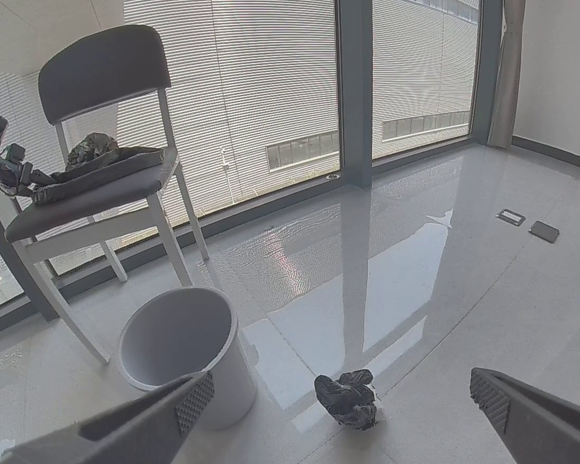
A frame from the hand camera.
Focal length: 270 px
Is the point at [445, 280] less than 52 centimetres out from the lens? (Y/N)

N

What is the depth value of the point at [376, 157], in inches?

60.9 inches

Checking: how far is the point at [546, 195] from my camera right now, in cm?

111.0 centimetres

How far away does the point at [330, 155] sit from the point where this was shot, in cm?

140.0 centimetres

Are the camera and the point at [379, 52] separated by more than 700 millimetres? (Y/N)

Y

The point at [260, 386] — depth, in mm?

596 millimetres

